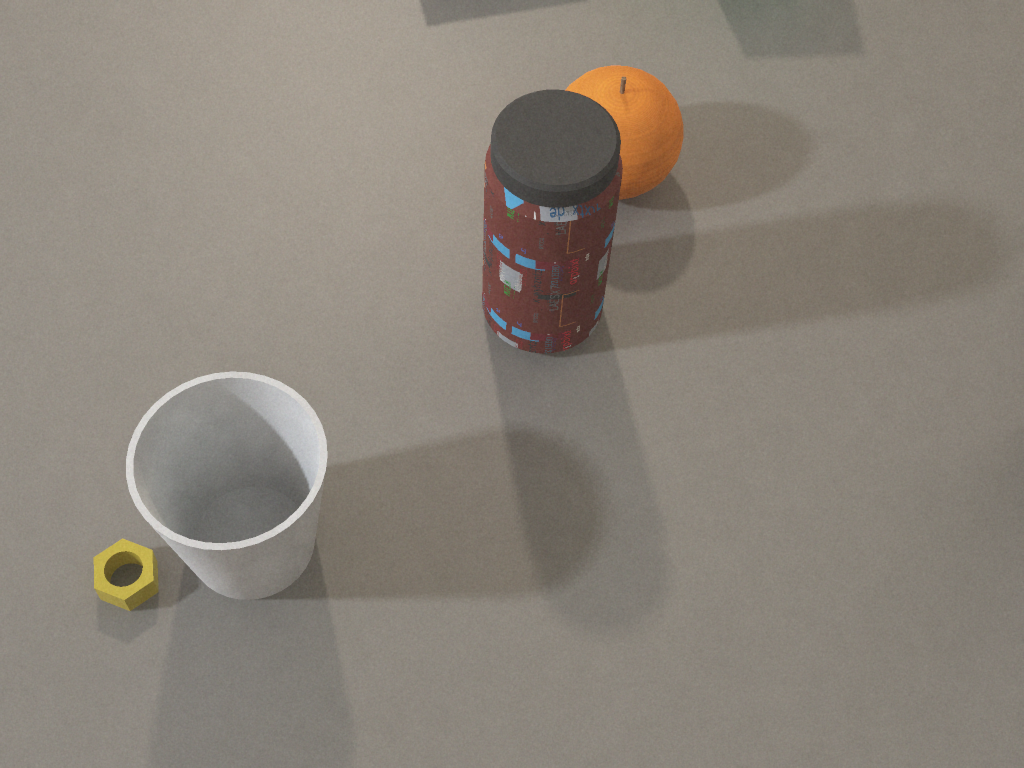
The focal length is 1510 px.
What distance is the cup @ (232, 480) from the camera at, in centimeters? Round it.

around 69 centimetres

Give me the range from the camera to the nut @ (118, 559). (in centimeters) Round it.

around 68 centimetres

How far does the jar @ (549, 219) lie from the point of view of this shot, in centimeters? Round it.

around 64 centimetres

